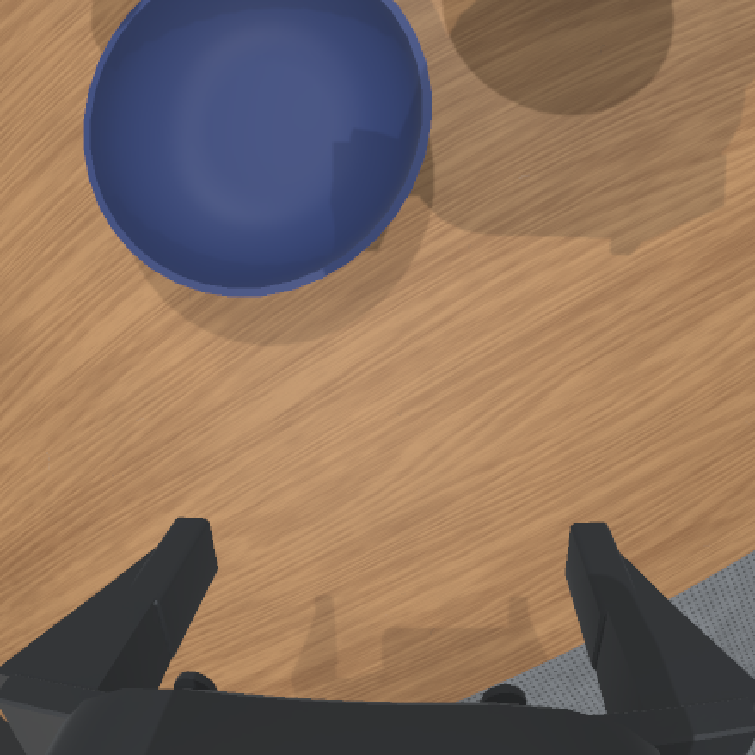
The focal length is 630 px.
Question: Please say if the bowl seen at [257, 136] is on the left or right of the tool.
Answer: left

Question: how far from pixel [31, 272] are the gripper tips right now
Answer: about 22.7 cm

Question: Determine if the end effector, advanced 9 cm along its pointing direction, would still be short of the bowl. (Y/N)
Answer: Y

